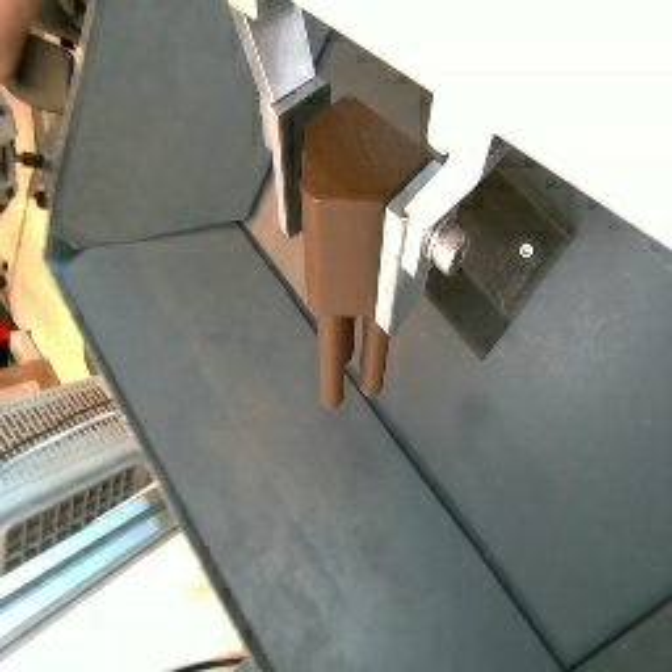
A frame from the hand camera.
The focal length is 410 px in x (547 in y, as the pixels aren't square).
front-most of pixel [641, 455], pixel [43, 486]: pixel [641, 455]
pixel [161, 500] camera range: 0.46 meters
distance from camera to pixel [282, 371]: 0.46 meters
